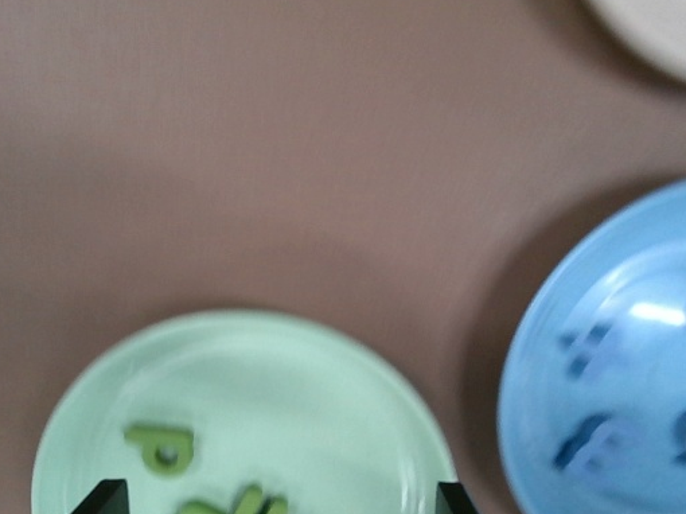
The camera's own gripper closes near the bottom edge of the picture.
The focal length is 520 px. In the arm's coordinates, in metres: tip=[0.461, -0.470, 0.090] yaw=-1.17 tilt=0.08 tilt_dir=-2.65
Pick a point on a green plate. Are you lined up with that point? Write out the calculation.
Green plate: pixel (297, 412)
Going straight down, the gripper lands at: (292, 409)
Offset right in the image ≈ 0.003 m
Offset up in the image ≈ -0.001 m
Image right, in the arm's axes = (cos(yaw), sin(yaw)) = (cos(-1.17), sin(-1.17)) = (0.390, -0.921)
Image up, in the arm's axes = (-sin(yaw), cos(yaw)) = (0.921, 0.390)
Move = offset right × image right + offset up × image up = 0.003 × (0.390, -0.921) + (-0.001) × (0.921, 0.390) = (0.000, -0.003) m
Target = tip + move = (0.461, -0.470) + (0.000, -0.003) = (0.461, -0.473) m
Length of the move = √(0.000² + (-0.003)²) = 0.003 m
Lined up (within 0.02 m)? 0.003 < 0.02, so yes
